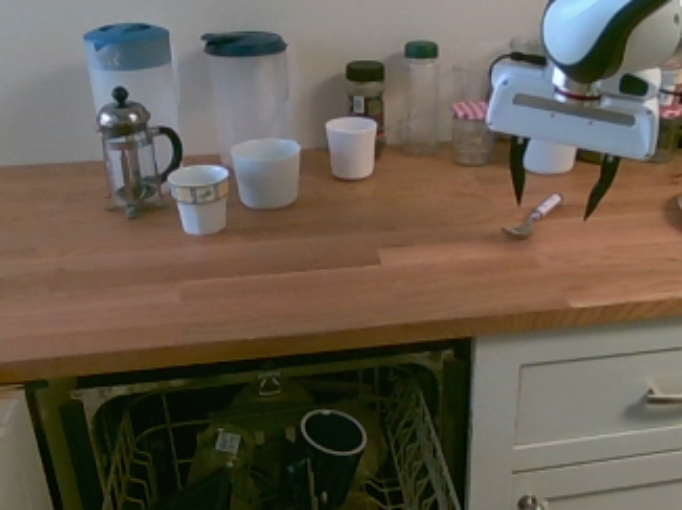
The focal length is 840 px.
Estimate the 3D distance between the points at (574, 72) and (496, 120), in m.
0.210
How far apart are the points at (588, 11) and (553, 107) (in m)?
0.220
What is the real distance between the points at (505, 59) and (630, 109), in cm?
15.3
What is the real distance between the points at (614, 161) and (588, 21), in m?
0.264
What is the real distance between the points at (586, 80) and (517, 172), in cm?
24.5
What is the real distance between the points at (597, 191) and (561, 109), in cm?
11.4
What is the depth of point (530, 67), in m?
0.965
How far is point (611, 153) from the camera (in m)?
0.982
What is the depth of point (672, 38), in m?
0.799
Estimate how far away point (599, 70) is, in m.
0.777
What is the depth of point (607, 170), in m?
0.993
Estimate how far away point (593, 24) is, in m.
0.755
